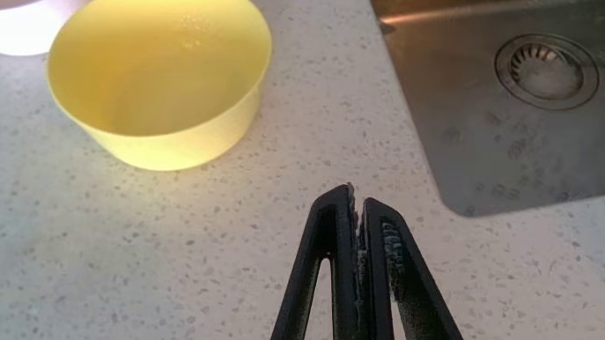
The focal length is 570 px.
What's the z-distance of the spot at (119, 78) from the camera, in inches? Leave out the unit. 13.8
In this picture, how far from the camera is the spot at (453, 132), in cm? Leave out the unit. 61.0
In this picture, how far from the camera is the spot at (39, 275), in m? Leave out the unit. 0.288
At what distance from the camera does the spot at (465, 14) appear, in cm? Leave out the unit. 72.4
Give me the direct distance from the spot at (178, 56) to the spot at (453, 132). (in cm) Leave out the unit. 34.4
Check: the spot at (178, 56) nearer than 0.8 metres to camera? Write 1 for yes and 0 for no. 1
